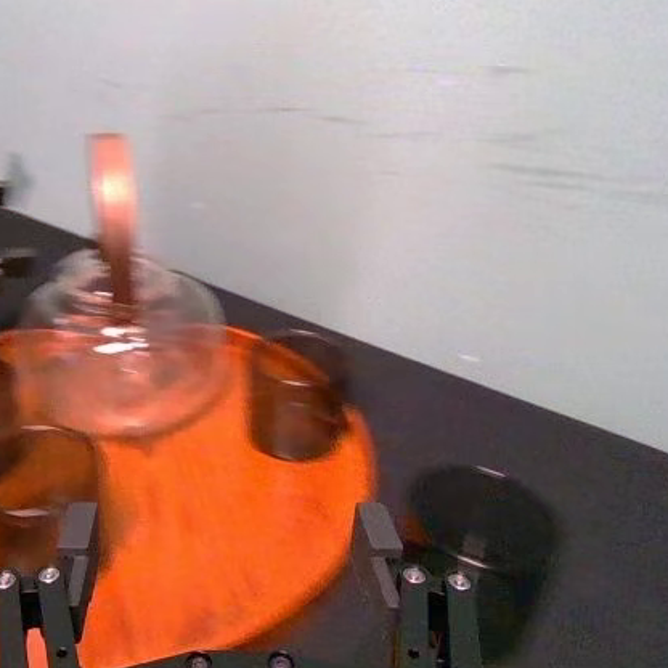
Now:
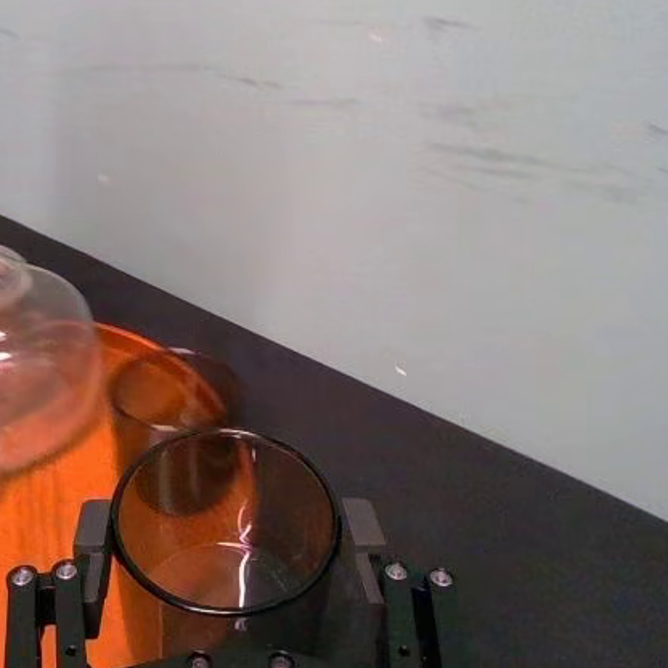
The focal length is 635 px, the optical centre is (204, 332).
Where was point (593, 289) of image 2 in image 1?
[636, 277]
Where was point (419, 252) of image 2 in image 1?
[486, 255]
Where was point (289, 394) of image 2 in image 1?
[375, 377]
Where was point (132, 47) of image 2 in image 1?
[230, 93]
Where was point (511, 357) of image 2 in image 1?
[567, 339]
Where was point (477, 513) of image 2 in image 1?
[547, 463]
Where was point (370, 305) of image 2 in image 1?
[442, 302]
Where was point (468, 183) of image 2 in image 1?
[527, 196]
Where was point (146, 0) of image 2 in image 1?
[246, 55]
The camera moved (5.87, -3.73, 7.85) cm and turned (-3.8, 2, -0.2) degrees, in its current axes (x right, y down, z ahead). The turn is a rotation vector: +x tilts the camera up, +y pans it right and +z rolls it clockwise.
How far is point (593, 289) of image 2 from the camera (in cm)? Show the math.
Match in image 1: (636, 277)
Lens distortion: small
Corrected for the turn = (636, 277) rotated by (3.8, -2, 0.2) degrees = (608, 237)
Disparity in y = 237 - 289 = -52 px
Pixels from centre = 237 - 332 = -95 px
Depth = (focal length * move down - pixels from centre * move ahead) / disparity = (635 * (-3.73) - (-95) * 7.85) / (-52) = (-2368.55 - (-745.75)) / (-52) = -1622.8 / (-52) = 31.2 cm
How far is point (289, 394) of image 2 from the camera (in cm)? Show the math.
Match in image 1: (375, 377)
Lens distortion: small
Corrected for the turn = (375, 377) rotated by (3.8, -2, 0.2) degrees = (351, 335)
Disparity in x = 351 - 289 = 62 px
Pixels from centre = 351 - 204 = 147 px
Depth = (focal length * move right - pixels from centre * move ahead) / disparity = (635 * 5.87 - 147 * 7.85) / 62 = (3727.45 - 1153.95) / 62 = 2573.5 / 62 = 41.5 cm
